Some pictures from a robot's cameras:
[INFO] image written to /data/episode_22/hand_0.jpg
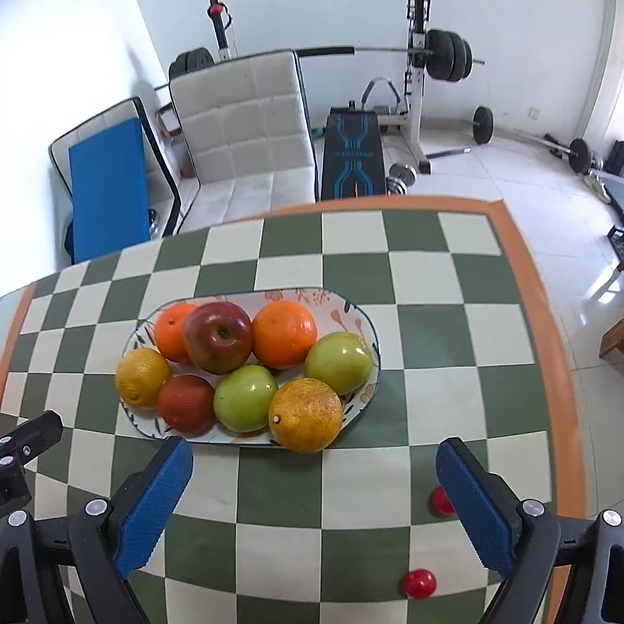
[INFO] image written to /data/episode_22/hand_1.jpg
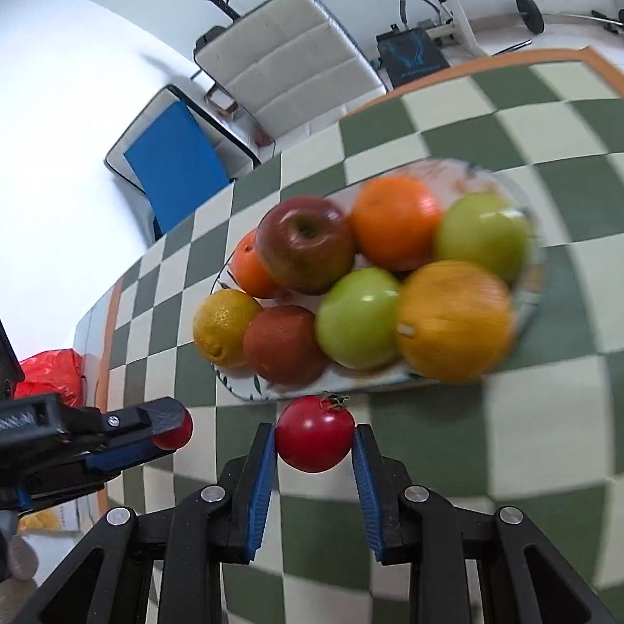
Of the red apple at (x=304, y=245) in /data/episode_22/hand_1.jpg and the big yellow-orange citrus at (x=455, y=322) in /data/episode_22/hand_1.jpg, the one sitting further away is the red apple.
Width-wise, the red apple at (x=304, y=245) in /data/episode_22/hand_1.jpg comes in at 2.3 inches.
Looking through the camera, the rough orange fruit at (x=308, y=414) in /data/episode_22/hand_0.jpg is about 8.6 inches away.
